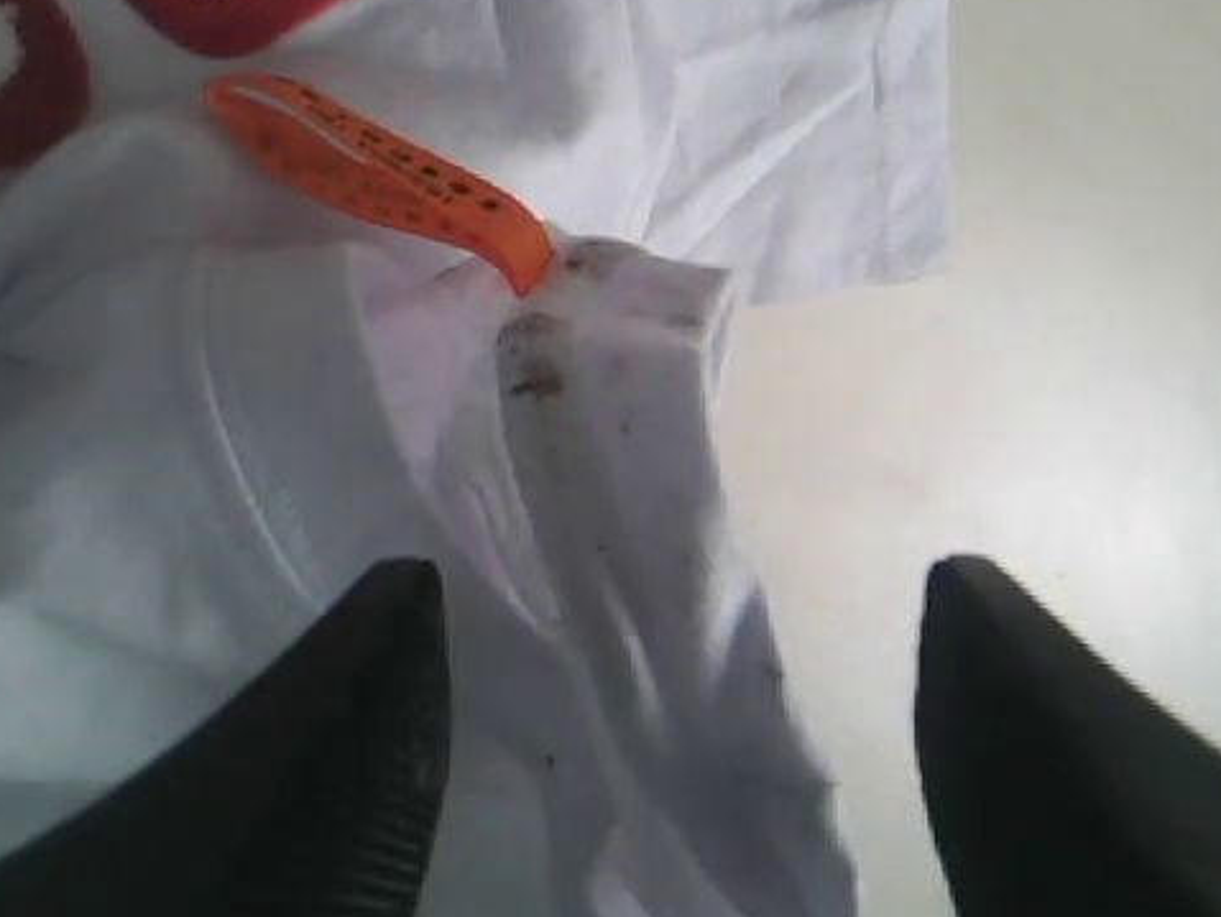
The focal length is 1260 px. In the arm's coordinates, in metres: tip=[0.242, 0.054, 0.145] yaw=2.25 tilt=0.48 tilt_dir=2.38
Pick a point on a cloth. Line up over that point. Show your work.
Cloth: pixel (172, 394)
Spot straight below the gripper: (532, 485)
Error right in the image ≈ -0.038 m
Error up in the image ≈ 0.010 m
Image right, in the arm's axes = (cos(yaw), sin(yaw)) = (cos(2.25), sin(2.25)) = (-0.628, 0.778)
Image up, in the arm's axes = (-sin(yaw), cos(yaw)) = (-0.778, -0.628)
Move = error right × image right + error up × image up = -0.038 × (-0.628, 0.778) + 0.010 × (-0.778, -0.628) = (0.016, -0.036) m
Goal = tip + move = (0.242, 0.054) + (0.016, -0.036) = (0.258, 0.018) m
Length of the move = √(0.016² + (-0.036)²) = 0.039 m
Lined up before the move (within 0.02 m)? 0.039 ≥ 0.02, so no
